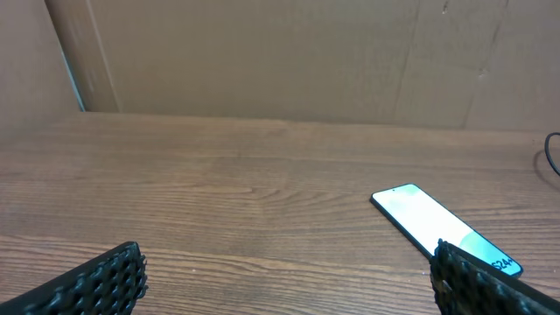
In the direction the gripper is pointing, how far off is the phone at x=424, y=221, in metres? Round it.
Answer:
0.20
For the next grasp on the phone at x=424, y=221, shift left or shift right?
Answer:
right
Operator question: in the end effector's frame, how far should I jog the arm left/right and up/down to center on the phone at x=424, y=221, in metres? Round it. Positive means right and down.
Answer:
0.17, 0.14
